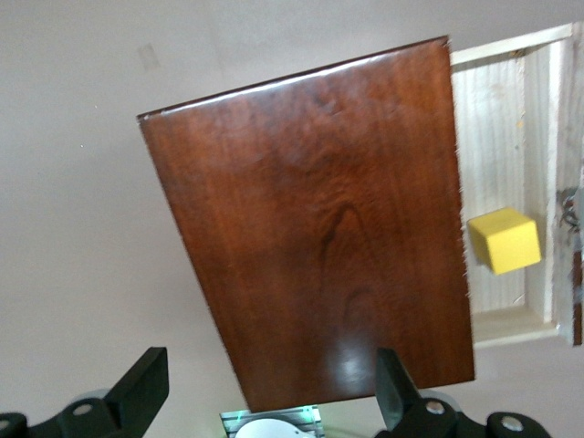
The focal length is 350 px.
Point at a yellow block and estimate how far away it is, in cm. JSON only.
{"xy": [505, 240], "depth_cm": 35.7}
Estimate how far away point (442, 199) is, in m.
0.306
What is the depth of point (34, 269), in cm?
59.9
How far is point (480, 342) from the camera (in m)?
0.411
